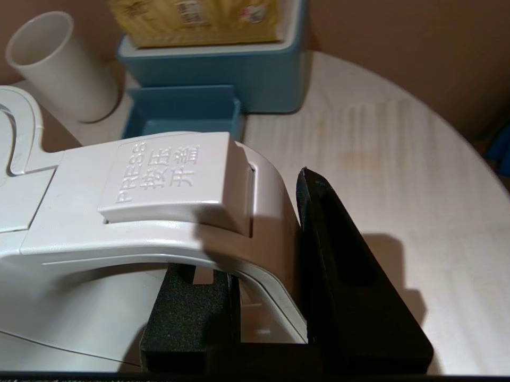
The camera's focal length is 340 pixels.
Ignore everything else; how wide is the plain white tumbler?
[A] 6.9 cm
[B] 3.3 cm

A

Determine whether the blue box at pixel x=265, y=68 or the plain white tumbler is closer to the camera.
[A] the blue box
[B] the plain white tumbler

A

